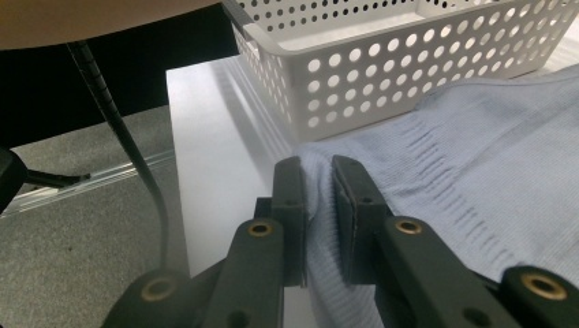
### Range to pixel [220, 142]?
10 inches.

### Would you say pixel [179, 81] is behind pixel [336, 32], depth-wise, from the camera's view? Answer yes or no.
No.

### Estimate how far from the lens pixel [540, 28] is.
10 inches.

